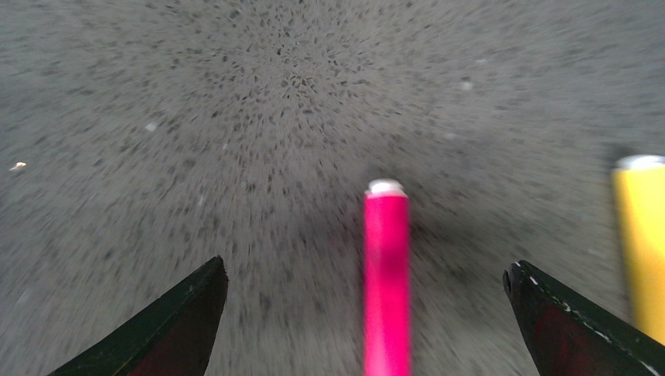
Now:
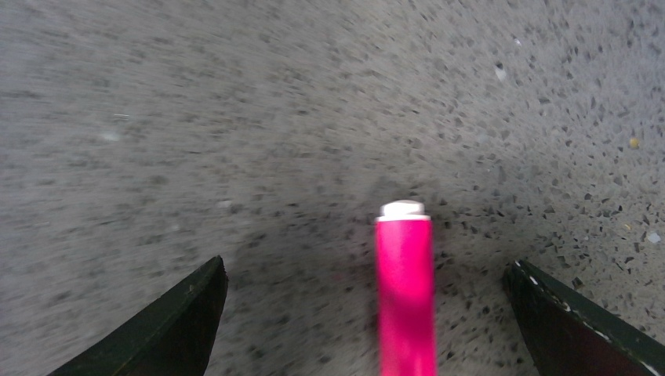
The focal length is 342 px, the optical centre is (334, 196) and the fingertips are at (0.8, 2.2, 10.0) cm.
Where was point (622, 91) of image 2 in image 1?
[560, 102]
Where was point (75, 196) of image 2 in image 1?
[117, 175]
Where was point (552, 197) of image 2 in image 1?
[505, 183]
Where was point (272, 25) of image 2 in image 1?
[283, 40]
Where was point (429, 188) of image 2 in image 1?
[408, 175]
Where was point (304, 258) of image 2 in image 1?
[306, 229]
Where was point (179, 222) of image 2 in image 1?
[203, 198]
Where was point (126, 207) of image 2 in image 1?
[160, 185]
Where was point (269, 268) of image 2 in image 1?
[276, 237]
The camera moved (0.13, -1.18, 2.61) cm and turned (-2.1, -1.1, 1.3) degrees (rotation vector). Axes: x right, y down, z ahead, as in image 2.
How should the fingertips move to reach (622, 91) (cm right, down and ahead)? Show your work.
Match in image 1: (560, 102)
Lens distortion: small
Corrected for the turn = (560, 102) rotated by (2.1, 1.1, -1.3) degrees = (570, 82)
Shift in x = 570 - 622 = -52 px
Pixels from centre = 570 - 334 = 236 px
Depth = (focal length · move right - pixels from centre · move ahead) / shift = (342 · 0.13 - 236 · 2.61) / (-52) = (44.46 - 615.96) / (-52) = -571.5 / (-52) = 11.0 cm
Right of the camera = (x - centre x) · depth / focal length = (622 - 334) · 11.0 / 342 = 9.3 cm
Down from the camera = (y - centre y) · depth / focal length = (91 - 196) · 11.0 / 342 = -3.4 cm
From the fingertips = (right, down, depth) - fingertips = (9.3, -3.4, 11.0) - (0.8, 2.2, 10.0) = (8.5, -5.6, 1.0) cm
Between the fingers? no
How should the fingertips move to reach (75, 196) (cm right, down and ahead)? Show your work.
Match in image 1: (117, 175)
Lens distortion: small
Corrected for the turn = (117, 175) rotated by (2.1, 1.1, -1.3) degrees = (125, 168)
Shift in x = 125 - 75 = 50 px
Pixels from centre = 125 - 334 = -209 px
Depth = (focal length · move right - pixels from centre · move ahead) / shift = (342 · 0.13 - (-209) · 2.61) / 50 = (44.46 - (-545.49)) / 50 = 589.95 / 50 = 11.8 cm
Right of the camera = (x - centre x) · depth / focal length = (75 - 334) · 11.8 / 342 = -8.9 cm
Down from the camera = (y - centre y) · depth / focal length = (196 - 196) · 11.8 / 342 = 0.0 cm
From the fingertips = (right, down, depth) - fingertips = (-8.9, 0.0, 11.8) - (0.8, 2.2, 10.0) = (-9.7, -2.2, 1.8) cm
Between the fingers? no
